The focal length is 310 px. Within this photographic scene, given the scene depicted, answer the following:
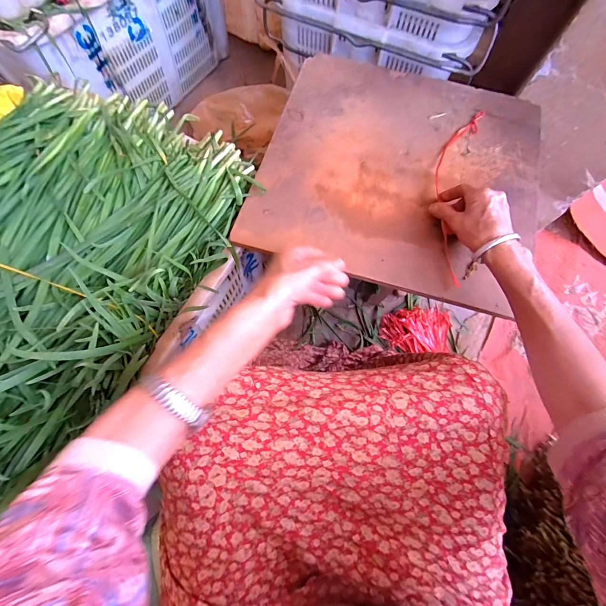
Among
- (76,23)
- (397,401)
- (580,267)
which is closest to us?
(397,401)

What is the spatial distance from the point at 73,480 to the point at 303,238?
1.202ft

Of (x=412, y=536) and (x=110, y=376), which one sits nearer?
(x=412, y=536)

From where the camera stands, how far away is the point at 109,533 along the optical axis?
0.652 feet

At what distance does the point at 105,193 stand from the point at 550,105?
0.926m

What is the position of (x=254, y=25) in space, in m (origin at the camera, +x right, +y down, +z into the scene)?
(-0.181, -1.030, 1.144)

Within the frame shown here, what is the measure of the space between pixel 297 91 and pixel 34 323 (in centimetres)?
55.5

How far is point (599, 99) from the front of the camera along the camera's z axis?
66.7 centimetres

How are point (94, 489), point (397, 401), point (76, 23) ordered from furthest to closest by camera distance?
point (76, 23), point (397, 401), point (94, 489)

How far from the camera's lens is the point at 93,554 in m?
0.193

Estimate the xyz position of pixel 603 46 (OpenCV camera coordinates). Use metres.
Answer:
(0.592, -0.504, 0.607)

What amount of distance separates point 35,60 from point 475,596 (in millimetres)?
1148

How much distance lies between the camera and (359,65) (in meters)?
0.606

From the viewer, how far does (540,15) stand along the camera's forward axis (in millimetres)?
818

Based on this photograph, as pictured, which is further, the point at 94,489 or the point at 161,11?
the point at 161,11

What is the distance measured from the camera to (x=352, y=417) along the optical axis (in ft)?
0.999

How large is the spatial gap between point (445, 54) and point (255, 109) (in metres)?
0.532

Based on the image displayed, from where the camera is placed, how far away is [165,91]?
99.2 cm

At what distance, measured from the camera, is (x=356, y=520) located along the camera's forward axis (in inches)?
12.93

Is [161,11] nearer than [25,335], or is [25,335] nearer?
[25,335]

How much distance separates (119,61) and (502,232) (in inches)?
39.96

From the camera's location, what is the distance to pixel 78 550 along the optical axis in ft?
0.616

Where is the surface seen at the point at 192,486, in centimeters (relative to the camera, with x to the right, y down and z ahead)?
(-10.6, 17.6, 29.6)
